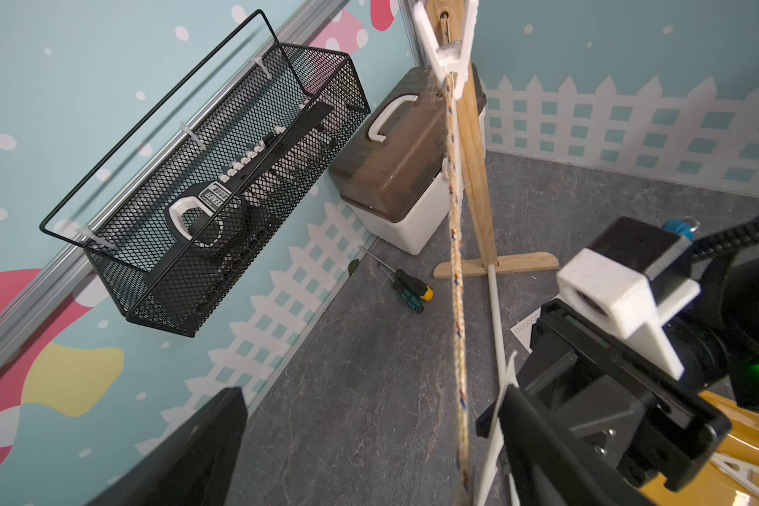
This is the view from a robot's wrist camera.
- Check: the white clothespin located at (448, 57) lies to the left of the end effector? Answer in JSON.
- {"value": false}
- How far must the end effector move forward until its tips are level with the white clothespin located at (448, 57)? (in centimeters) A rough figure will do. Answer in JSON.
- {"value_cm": 13}
